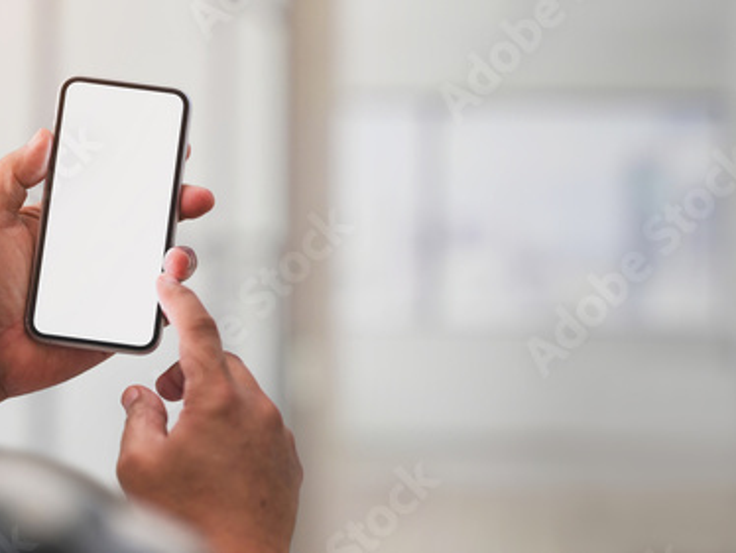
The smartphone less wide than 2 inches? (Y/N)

N

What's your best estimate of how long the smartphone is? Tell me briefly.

5.9 inches, roughly.

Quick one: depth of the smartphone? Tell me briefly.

Close to 27.4 inches.

